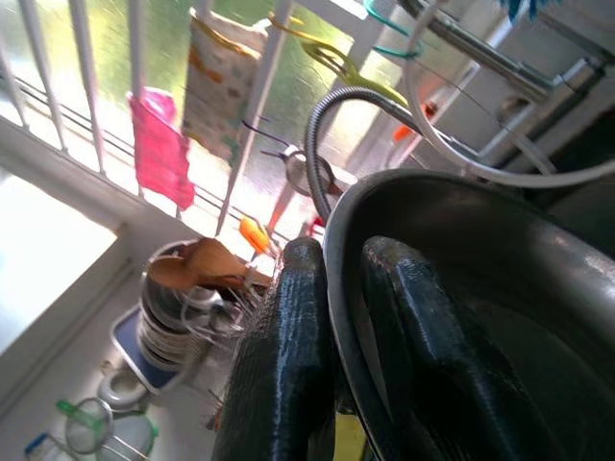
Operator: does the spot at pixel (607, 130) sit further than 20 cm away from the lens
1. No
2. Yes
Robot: 2. Yes
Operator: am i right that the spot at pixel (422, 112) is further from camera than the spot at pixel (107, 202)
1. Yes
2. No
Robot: 2. No
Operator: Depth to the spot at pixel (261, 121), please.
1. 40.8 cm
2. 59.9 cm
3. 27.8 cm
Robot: 2. 59.9 cm
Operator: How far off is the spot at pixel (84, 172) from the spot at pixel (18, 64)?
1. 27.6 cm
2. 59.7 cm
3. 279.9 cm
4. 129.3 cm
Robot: 1. 27.6 cm
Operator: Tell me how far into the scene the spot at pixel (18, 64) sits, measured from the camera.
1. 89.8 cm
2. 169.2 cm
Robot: 1. 89.8 cm
